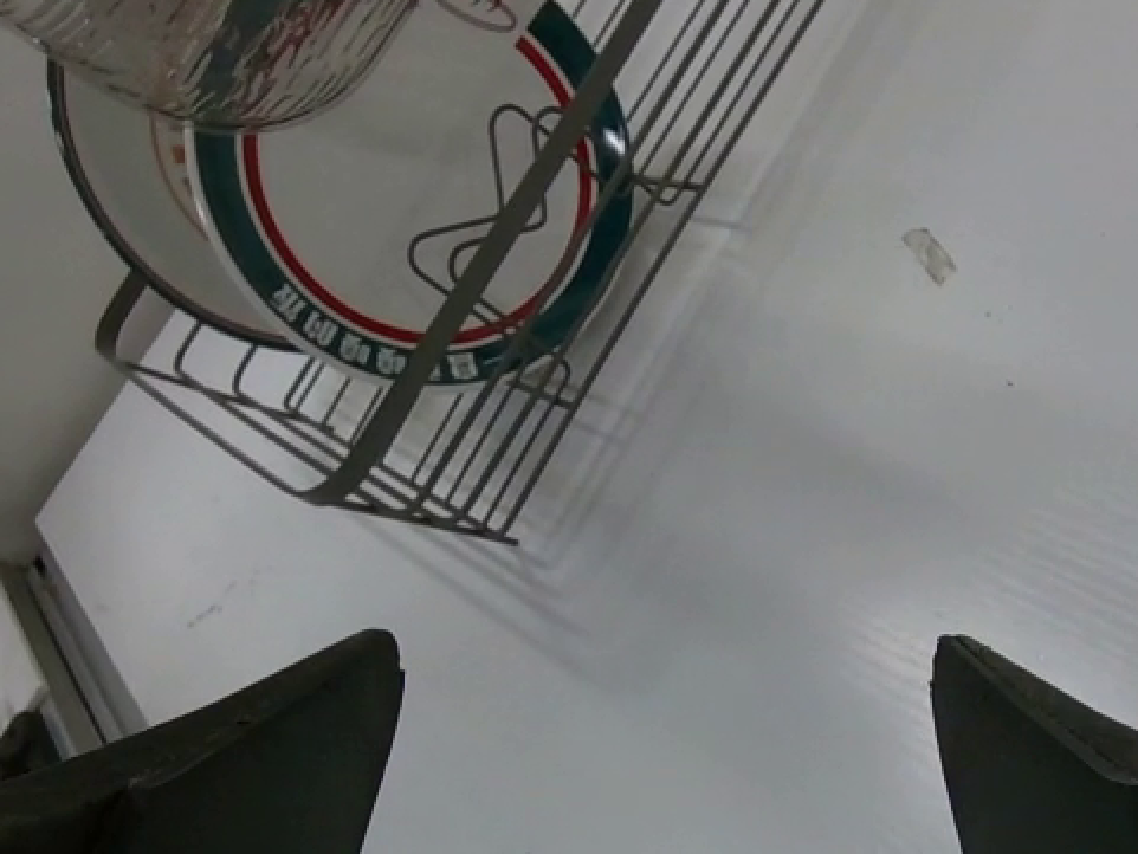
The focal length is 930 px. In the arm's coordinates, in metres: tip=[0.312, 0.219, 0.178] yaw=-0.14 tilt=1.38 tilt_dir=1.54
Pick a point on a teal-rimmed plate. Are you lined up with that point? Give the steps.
Teal-rimmed plate: at (322, 199)
Spot straight below the gripper: (953, 817)
Gap right in the image ≈ -0.187 m
Gap up in the image ≈ 0.234 m
Image right, in the arm's axes = (cos(yaw), sin(yaw)) = (cos(-0.14), sin(-0.14)) = (0.990, -0.140)
Image up, in the arm's axes = (-sin(yaw), cos(yaw)) = (0.140, 0.990)
Move = gap right × image right + gap up × image up = -0.187 × (0.990, -0.140) + 0.234 × (0.140, 0.990) = (-0.152, 0.258) m
Target = tip + move = (0.312, 0.219) + (-0.152, 0.258) = (0.160, 0.477) m
Distance to move = √((-0.152)² + 0.258²) = 0.299 m
Lined up (within 0.02 m)? 0.299 ≥ 0.02, so no
